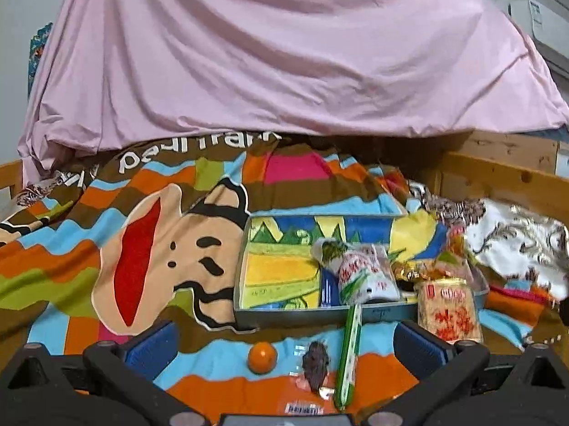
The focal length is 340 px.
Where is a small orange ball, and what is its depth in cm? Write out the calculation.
Position in the image: (262, 355)
Edge pixels: (247, 358), (277, 358)
Size in pixels = 277 − 247 = 30 px
Real size ≈ 3.1 cm
Distance from the camera = focal length × real size ÷ size in pixels = 340 × 3.1 ÷ 30 = 35.1 cm
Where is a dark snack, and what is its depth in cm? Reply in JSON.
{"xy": [315, 362], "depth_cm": 33.7}
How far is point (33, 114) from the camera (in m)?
0.670
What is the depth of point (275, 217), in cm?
62.2
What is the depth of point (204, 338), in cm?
38.1
